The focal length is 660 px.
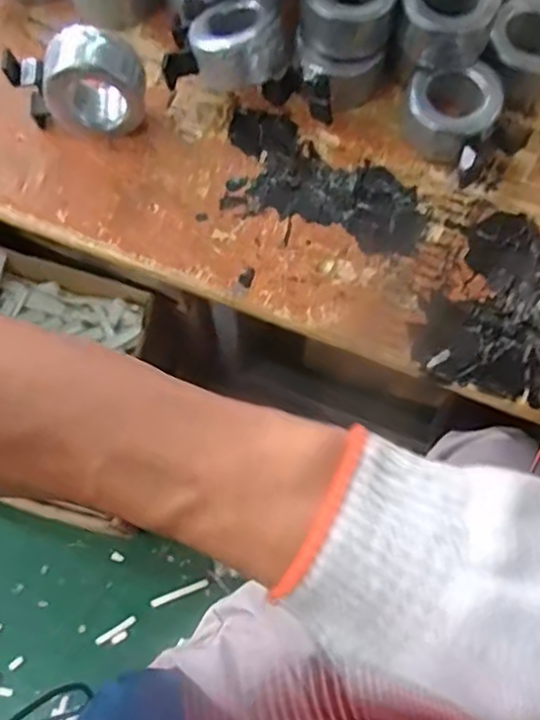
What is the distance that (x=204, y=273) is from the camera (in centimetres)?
50.7

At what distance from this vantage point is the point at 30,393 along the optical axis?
226 mm

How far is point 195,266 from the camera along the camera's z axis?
0.509 meters

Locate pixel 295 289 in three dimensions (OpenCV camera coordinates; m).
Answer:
(0.019, -0.050, 0.499)

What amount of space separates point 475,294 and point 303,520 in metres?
0.332

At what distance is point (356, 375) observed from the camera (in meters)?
1.308

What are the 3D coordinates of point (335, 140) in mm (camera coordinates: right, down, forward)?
(52, -168, 545)

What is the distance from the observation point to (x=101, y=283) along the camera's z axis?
3.459 feet

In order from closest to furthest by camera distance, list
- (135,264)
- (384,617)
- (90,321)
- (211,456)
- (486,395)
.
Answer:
1. (384,617)
2. (211,456)
3. (486,395)
4. (135,264)
5. (90,321)

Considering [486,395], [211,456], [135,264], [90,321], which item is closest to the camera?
[211,456]

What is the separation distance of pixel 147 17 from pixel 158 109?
95 millimetres

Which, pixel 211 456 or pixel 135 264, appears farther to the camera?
pixel 135 264

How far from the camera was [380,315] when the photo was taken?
0.493 m

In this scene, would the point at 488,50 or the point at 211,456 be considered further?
the point at 488,50

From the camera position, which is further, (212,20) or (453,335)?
(212,20)

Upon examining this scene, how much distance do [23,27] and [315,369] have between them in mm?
877

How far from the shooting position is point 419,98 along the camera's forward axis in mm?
527

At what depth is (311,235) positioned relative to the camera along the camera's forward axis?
51.6 cm

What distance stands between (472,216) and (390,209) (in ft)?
0.205

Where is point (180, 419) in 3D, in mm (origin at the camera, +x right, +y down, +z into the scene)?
(-32, 22, 233)

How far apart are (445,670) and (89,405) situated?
0.483 ft

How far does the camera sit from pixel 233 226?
0.519 m

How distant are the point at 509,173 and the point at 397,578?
1.380 feet
